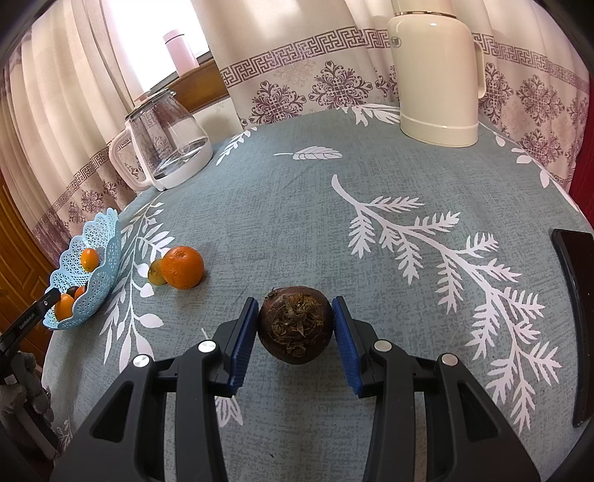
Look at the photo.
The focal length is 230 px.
Operator: Camera-to-tablecloth at (x=372, y=260) range?
(1) 15 centimeters
(2) 9 centimeters
Robot: (1) 15 centimeters
Operator: What's the camera depth reading for point (x=232, y=142)?
(1) 23 centimeters
(2) 85 centimeters
(3) 44 centimeters
(4) 12 centimeters
Robot: (3) 44 centimeters
Operator: Is it the case that point (x=170, y=378) lies farther from the camera than point (x=411, y=337)?
(1) Yes
(2) No
Robot: (2) No
Operator: Report the depth value at point (x=421, y=334).
(1) 11 centimeters
(2) 8 centimeters
(3) 5 centimeters
(4) 15 centimeters
Robot: (1) 11 centimeters
Operator: Point (x=198, y=269) vs point (x=255, y=373): is the first one farther from the camera?
(1) Yes
(2) No
Robot: (1) Yes
Operator: distance camera point (x=396, y=195)
(1) 32 centimeters
(2) 11 centimeters
(3) 7 centimeters
(4) 19 centimeters
Robot: (4) 19 centimeters
Operator: In three-dimensional space, how far apart are the tablecloth at (x=372, y=260) and point (x=411, y=337)?
(1) 4 centimeters
(2) 6 centimeters
(3) 10 centimeters
(4) 17 centimeters
Robot: (2) 6 centimeters
Operator: In the actual world, point (x=198, y=269) is how far from point (x=170, y=378)?
(1) 9 centimeters
(2) 13 centimeters
Robot: (2) 13 centimeters
